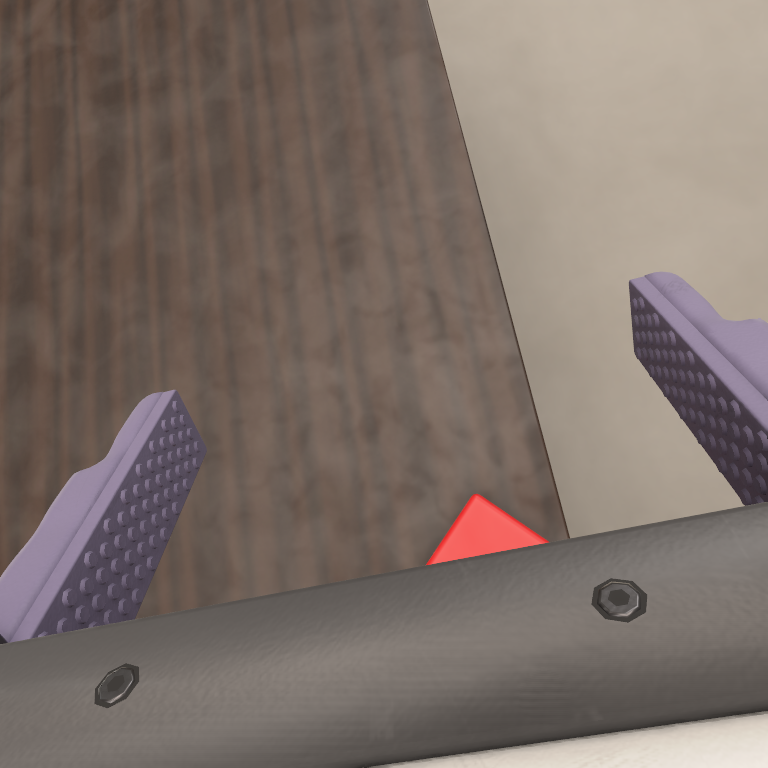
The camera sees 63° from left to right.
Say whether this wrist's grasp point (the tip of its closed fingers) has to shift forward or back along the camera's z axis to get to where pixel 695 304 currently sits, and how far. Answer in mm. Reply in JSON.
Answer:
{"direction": "back", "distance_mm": 31}

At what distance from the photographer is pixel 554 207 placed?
1.258 m

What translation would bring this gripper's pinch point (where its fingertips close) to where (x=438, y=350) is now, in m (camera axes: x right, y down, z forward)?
(0.033, -0.020, 0.267)

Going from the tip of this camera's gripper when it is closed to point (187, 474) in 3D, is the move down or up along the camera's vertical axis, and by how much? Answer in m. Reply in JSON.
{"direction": "down", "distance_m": 0.025}

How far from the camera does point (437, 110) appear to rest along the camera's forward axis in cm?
46.4

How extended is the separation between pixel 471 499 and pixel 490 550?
0.032 meters

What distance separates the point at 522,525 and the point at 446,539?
47 mm

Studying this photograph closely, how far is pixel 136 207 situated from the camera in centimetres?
49.7

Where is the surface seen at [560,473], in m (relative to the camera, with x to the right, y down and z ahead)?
(0.323, 0.164, 1.134)

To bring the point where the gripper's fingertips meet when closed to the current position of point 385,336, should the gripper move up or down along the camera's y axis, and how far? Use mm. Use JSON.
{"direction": "up", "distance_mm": 30}

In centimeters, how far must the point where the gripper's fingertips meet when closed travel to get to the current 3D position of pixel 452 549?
25.2

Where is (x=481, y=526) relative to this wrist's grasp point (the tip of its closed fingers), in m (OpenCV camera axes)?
(0.056, 0.090, 0.226)

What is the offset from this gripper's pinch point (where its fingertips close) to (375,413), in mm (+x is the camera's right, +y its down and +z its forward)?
(-10, 23, 265)

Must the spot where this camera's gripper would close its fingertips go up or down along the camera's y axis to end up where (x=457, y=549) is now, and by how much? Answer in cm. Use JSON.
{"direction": "down", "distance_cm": 10.4}

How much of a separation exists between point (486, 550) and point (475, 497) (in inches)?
1.27

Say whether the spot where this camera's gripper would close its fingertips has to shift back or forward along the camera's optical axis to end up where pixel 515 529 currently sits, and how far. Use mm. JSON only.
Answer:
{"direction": "forward", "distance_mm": 222}

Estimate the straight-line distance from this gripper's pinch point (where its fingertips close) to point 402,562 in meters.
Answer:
0.265

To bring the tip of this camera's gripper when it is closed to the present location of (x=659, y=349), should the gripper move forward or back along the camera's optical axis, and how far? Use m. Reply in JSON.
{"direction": "back", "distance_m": 0.024}

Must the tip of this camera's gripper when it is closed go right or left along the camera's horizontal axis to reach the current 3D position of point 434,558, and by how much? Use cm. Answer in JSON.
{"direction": "right", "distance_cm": 2.7}

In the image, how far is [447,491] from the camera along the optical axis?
396 mm
